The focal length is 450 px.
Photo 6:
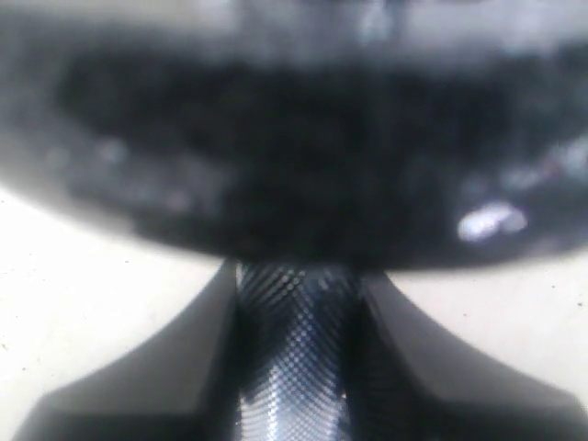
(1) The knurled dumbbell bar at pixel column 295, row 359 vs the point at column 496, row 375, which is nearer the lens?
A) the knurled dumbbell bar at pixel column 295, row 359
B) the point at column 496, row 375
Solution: B
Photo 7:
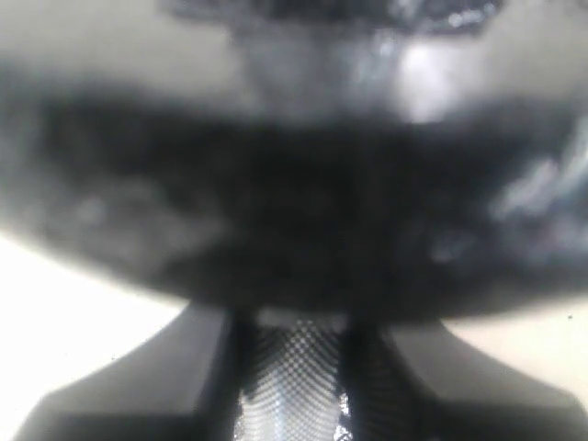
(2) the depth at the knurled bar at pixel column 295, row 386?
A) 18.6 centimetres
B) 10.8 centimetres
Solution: B
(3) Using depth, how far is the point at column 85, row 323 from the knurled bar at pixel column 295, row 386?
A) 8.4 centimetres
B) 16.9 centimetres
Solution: B
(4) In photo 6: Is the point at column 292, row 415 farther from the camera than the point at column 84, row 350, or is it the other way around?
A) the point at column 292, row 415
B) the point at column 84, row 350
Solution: B
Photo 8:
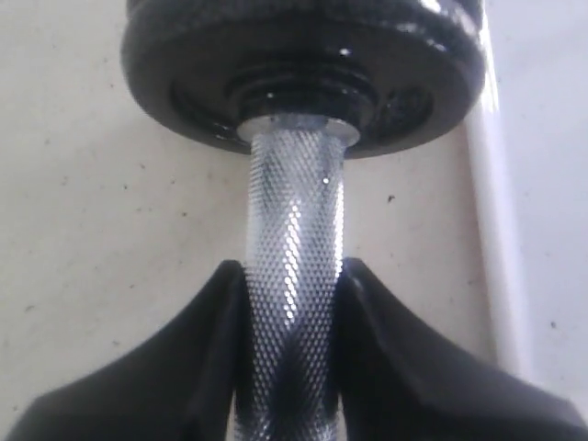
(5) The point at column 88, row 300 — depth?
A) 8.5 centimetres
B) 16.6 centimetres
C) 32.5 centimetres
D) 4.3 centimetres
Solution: B
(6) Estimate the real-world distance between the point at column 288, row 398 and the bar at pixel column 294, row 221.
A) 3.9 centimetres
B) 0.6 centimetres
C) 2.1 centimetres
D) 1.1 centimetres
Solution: A
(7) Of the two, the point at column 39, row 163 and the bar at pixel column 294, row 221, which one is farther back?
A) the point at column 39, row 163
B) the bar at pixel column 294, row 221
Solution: A
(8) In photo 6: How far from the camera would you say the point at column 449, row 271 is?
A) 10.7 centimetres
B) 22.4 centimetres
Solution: B
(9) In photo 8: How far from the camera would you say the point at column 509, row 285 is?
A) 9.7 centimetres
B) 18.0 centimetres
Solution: B
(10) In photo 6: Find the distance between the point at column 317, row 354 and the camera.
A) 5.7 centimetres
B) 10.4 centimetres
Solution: B
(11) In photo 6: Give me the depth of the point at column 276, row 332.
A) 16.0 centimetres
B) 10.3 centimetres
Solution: B
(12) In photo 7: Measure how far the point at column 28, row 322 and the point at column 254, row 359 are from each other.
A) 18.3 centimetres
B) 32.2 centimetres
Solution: A
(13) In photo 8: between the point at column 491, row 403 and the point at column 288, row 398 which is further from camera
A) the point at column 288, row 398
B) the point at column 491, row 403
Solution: A
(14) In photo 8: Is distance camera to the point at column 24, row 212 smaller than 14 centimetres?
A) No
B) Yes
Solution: A
